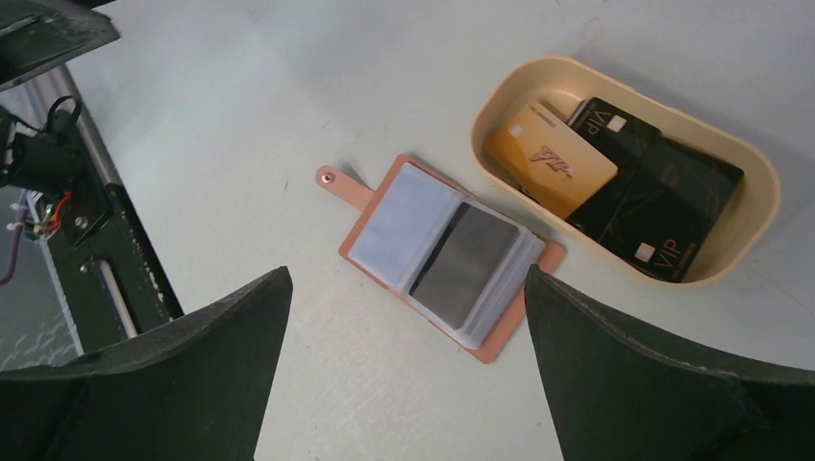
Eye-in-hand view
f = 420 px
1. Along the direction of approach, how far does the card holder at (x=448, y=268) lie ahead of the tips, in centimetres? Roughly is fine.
9 centimetres in the pointing direction.
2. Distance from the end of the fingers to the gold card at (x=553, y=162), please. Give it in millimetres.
Around 201 millimetres, I'd say.
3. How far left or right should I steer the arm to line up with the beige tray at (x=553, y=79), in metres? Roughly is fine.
Something like 0.11 metres right.
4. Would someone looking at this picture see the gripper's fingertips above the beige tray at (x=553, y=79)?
No.
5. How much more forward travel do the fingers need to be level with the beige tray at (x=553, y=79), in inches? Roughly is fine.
Around 8 inches forward.
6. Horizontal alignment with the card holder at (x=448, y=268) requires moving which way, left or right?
Right!
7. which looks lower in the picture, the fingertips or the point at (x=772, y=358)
The point at (x=772, y=358) is lower in the picture.
